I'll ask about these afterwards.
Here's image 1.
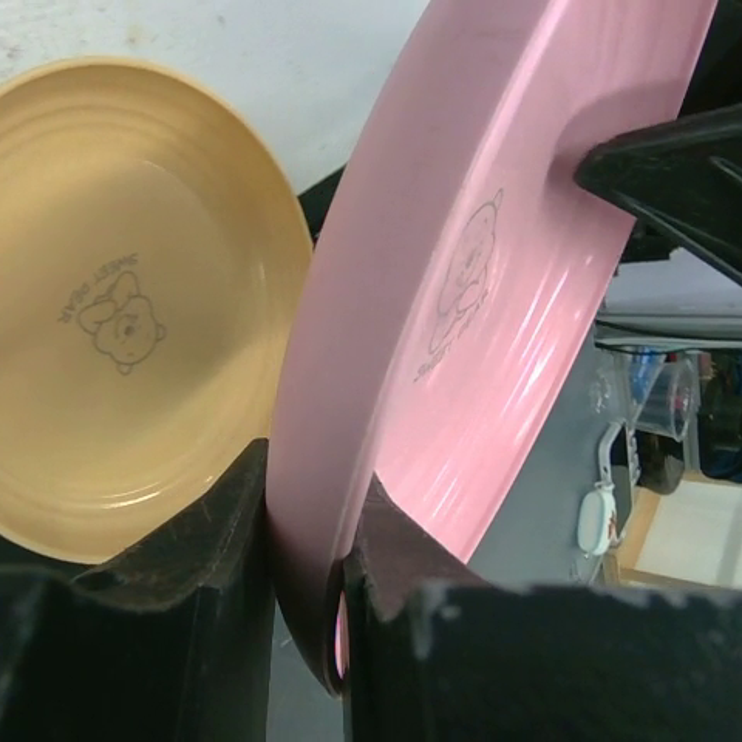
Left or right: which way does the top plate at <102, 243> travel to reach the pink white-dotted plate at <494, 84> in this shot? right
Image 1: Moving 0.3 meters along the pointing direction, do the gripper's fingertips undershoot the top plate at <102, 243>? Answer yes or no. no
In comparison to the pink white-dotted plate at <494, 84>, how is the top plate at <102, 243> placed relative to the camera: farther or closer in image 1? farther
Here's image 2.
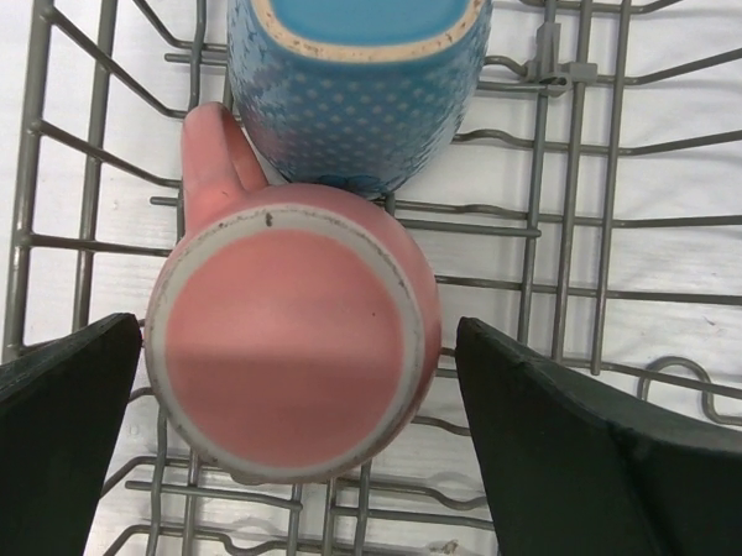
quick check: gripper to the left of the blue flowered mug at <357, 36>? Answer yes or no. yes
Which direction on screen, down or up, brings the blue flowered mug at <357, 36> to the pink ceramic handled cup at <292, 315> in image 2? down
